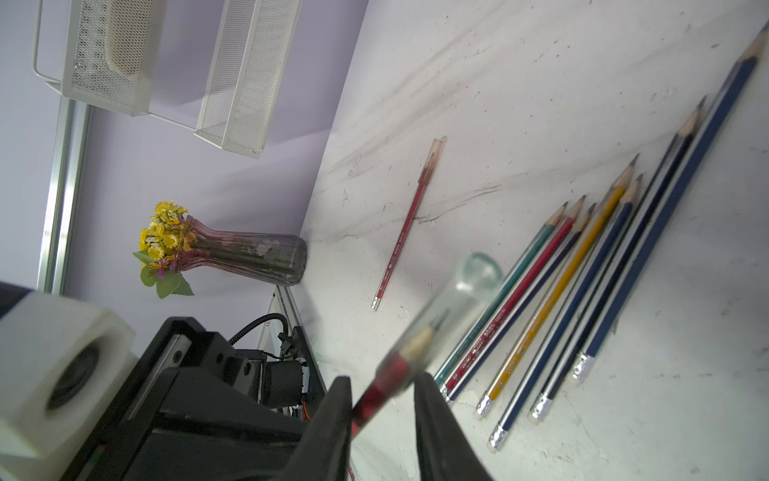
In the gripper's forward direction, the gap from the tips to the red pencil near (439, 142) measures 24 centimeters.
You point straight at the red pencil near (439, 142) after moving 6 centimeters to the right and 4 centimeters up.
